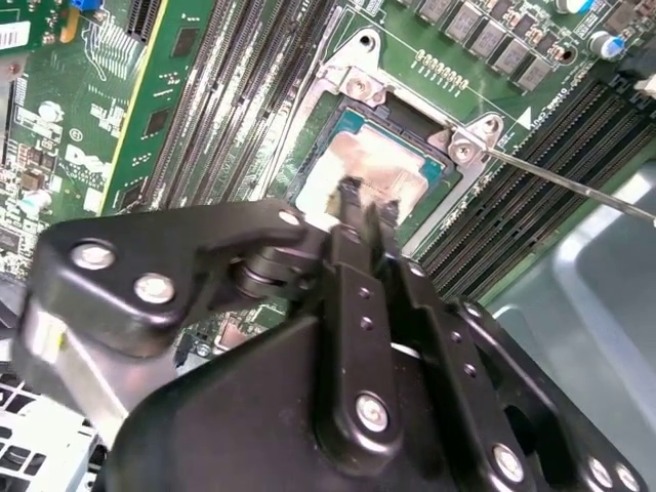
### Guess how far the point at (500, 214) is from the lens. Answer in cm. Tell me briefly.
Looks like 17.0 centimetres.

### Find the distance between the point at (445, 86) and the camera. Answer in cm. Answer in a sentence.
It's 14.5 centimetres away.

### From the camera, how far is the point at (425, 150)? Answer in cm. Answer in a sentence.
I'd estimate 15.5 centimetres.

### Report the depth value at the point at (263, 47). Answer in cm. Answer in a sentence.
It's 13.9 centimetres away.

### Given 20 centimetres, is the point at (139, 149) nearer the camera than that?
Yes

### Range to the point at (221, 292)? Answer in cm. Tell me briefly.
10.3 centimetres.

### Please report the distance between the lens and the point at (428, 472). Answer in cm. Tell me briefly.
Maybe 6.6 centimetres.

